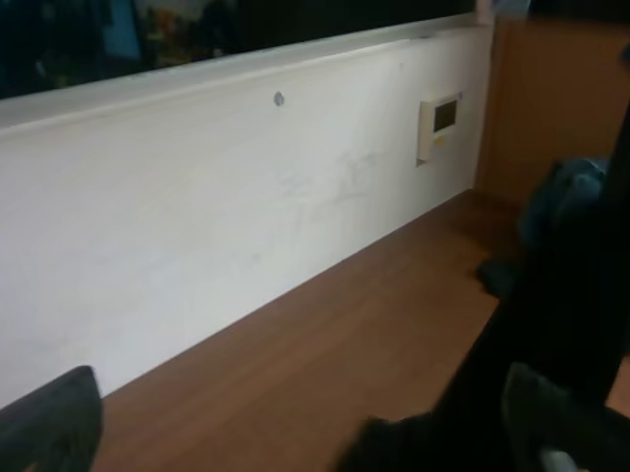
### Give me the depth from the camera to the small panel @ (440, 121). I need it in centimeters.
About 87.2 cm.

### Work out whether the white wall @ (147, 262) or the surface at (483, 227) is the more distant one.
It's the surface at (483, 227).

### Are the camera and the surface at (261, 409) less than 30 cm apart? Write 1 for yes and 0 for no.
0

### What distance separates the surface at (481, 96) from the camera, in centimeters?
Its depth is about 95.9 cm.

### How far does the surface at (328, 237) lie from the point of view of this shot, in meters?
It's about 0.780 m away.

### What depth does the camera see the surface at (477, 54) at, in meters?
Maybe 0.904 m.

